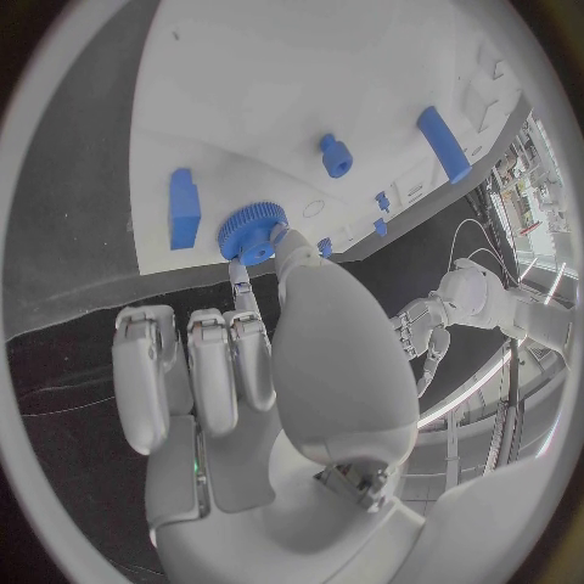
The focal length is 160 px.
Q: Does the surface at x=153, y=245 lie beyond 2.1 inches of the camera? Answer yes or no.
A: Yes
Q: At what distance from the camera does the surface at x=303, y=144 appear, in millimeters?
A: 66 millimeters, roughly.
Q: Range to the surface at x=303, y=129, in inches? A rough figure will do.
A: Around 2 inches.
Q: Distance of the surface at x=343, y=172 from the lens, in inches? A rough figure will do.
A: 3 inches.
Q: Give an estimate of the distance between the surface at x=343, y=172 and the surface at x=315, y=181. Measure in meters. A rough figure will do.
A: Approximately 0.03 meters.
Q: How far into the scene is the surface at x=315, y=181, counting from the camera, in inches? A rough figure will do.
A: 4 inches from the camera.
